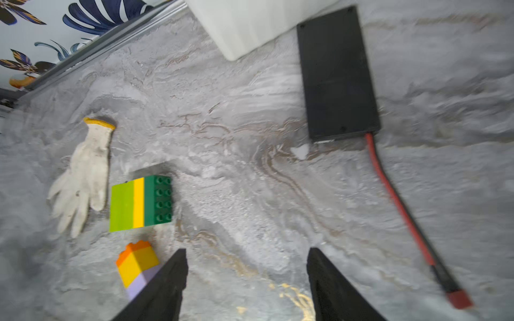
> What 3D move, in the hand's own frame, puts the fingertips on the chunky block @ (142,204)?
15.1 centimetres left; 7.9 centimetres down; 13.3 centimetres forward.
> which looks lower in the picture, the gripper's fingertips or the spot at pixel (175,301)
The spot at pixel (175,301).
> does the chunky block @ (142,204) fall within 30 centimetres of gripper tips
Yes.
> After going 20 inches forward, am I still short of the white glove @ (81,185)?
No.
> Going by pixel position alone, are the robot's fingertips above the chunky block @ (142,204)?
No.
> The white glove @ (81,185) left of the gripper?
Yes.
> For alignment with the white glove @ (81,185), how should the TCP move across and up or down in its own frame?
31.7 centimetres left; 10.7 centimetres down.
